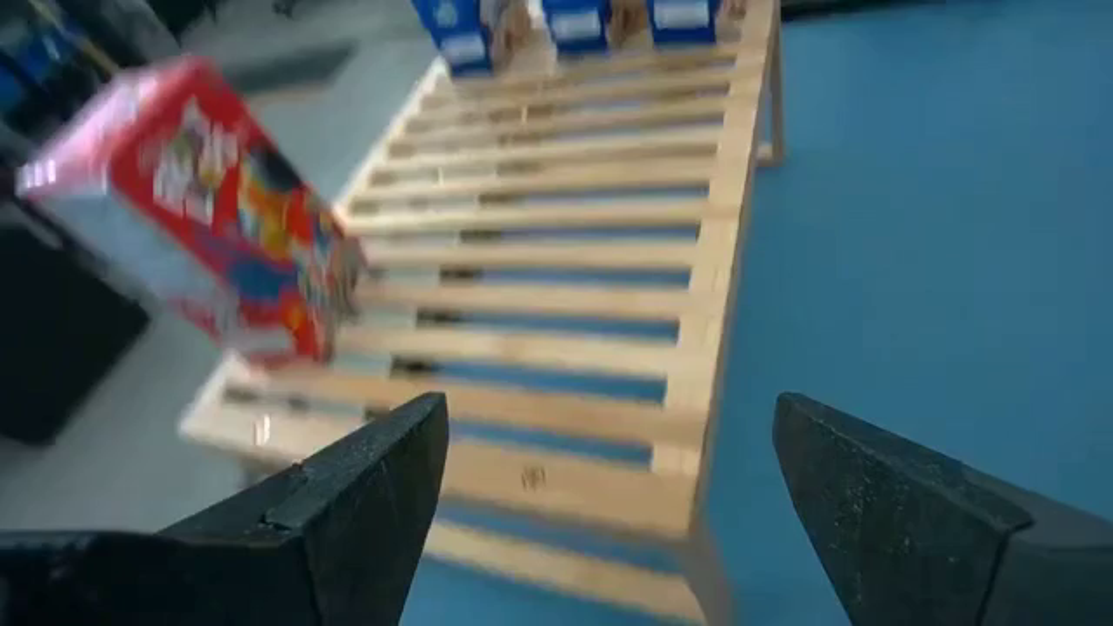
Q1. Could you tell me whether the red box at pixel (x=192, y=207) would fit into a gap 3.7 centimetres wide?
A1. Nope.

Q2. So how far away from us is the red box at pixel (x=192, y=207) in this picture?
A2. 21.2 centimetres.

